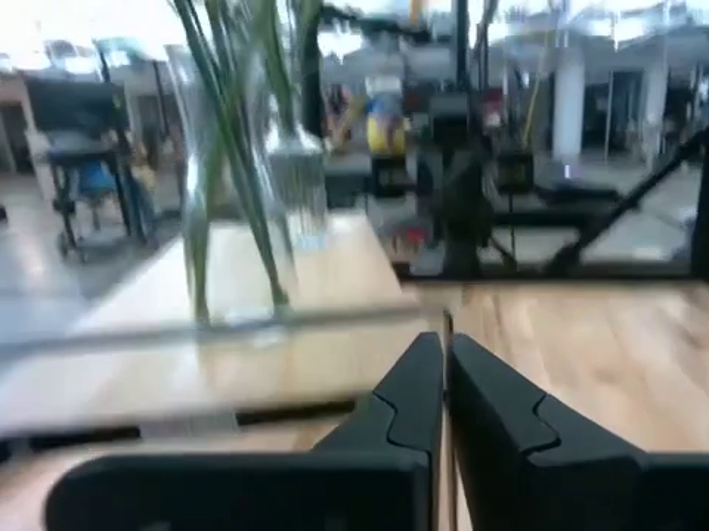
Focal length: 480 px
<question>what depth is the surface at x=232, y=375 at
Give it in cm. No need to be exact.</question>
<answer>About 21 cm</answer>
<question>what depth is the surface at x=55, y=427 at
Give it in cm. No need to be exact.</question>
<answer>About 19 cm</answer>
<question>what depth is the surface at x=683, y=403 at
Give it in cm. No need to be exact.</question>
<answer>About 41 cm</answer>
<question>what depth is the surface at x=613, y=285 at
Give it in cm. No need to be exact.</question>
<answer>About 70 cm</answer>
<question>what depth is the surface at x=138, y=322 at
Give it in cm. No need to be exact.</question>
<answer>About 27 cm</answer>
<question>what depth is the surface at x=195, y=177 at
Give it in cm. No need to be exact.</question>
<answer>About 25 cm</answer>
